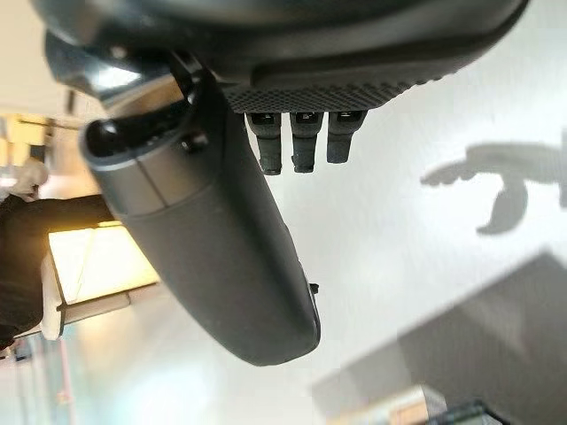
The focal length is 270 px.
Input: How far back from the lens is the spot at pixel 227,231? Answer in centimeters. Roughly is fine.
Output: 6 centimeters
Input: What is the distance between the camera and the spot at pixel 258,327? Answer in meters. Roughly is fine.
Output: 0.09 meters
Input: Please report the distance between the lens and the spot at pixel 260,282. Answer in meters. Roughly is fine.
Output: 0.08 meters
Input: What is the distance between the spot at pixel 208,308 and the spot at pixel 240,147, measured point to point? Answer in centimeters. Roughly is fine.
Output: 5 centimeters
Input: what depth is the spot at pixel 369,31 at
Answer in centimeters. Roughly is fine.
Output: 5 centimeters
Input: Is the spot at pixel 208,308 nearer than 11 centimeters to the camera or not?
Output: yes
